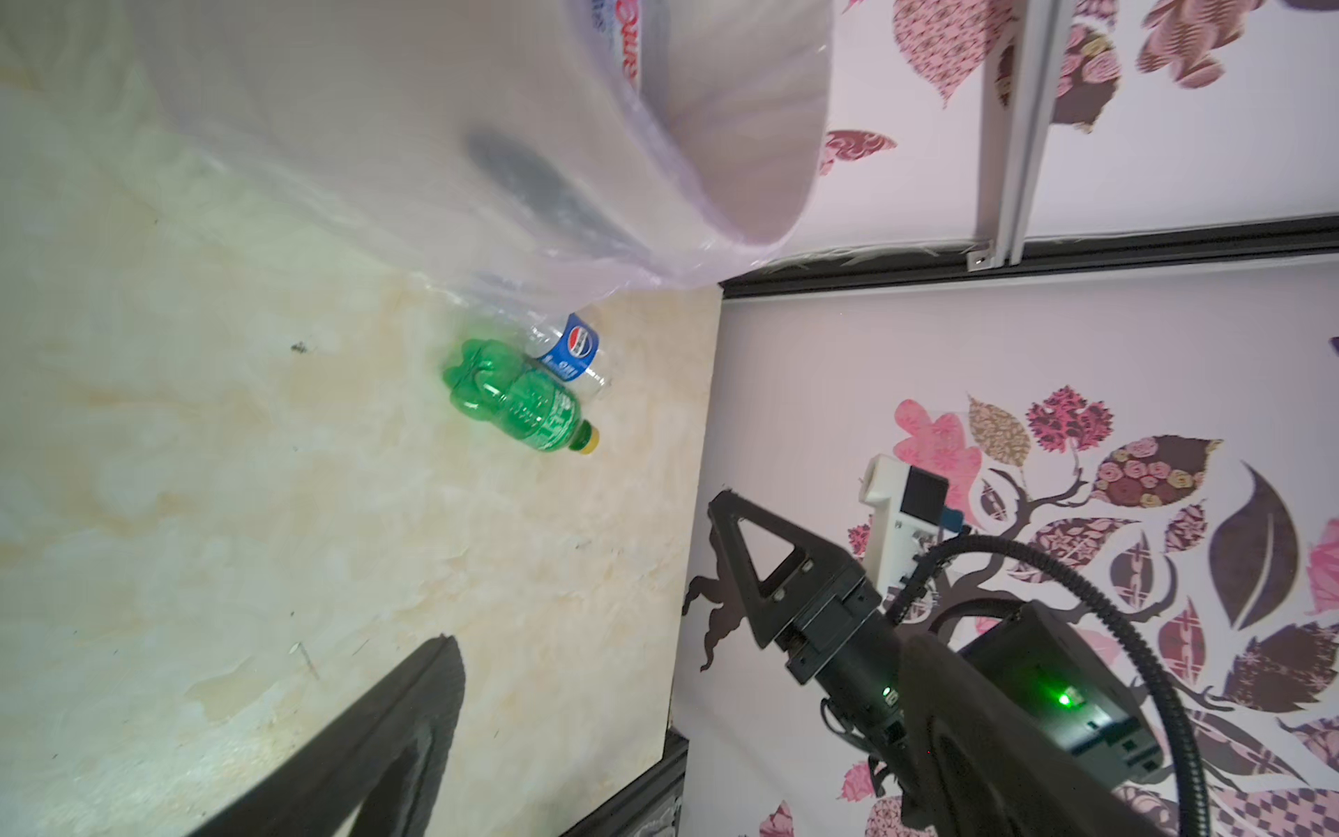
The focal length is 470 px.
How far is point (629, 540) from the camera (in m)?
0.608
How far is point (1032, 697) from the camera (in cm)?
22.7
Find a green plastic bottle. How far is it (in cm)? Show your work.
Position in the image: (504, 390)
Endpoints: (507, 434), (540, 367)
Apparent span = √((540 − 507)² + (434 − 367)²) = 75 px
True span ≈ 6.0 cm
Distance = focal length × true span / apparent span = 470 × 6.0 / 75 = 37.6 cm
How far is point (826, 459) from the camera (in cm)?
74.2
